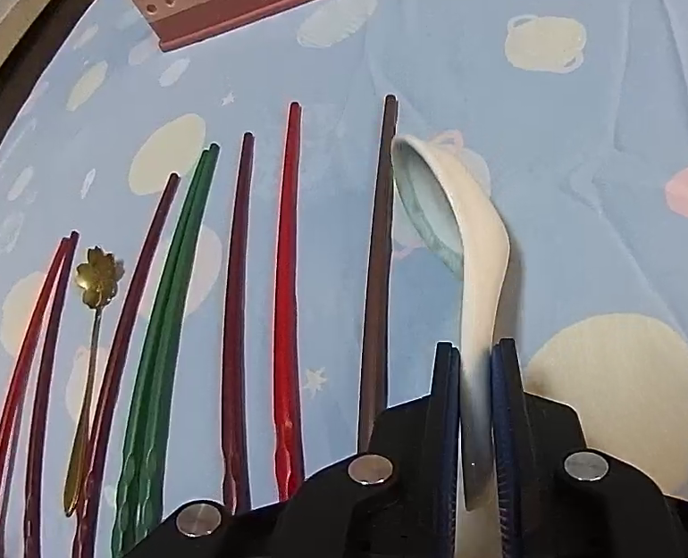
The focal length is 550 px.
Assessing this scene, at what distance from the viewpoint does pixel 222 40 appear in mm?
315

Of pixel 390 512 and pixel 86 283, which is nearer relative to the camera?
pixel 390 512

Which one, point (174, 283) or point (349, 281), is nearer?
point (349, 281)

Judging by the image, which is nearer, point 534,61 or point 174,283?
point 534,61

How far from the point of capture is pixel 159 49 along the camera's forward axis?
1.157ft

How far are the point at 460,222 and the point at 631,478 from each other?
0.10m

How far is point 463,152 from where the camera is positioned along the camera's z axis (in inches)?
7.31

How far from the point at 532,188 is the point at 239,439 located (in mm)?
123

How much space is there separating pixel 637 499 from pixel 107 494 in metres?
0.19

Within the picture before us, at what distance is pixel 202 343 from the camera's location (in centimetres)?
19.9

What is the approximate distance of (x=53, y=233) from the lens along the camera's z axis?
29.5 cm

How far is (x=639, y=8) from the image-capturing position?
0.18m

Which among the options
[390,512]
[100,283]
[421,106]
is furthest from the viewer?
[100,283]

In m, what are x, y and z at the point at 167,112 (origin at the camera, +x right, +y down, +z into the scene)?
(-0.105, -0.091, 0.298)

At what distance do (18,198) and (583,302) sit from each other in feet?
1.22

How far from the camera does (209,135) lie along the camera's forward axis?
264 millimetres

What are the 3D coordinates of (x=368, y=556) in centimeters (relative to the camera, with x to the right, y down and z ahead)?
(0.2, 4.0, 7.2)

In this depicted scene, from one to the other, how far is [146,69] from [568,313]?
0.32 metres

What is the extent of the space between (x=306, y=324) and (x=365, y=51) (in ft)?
0.44

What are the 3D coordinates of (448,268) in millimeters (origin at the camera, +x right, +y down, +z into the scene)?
(32, -3, 167)

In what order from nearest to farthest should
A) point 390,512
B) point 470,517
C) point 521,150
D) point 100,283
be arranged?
1. point 390,512
2. point 470,517
3. point 521,150
4. point 100,283

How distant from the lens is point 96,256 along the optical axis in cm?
24.2

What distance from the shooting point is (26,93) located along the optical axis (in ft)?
2.03
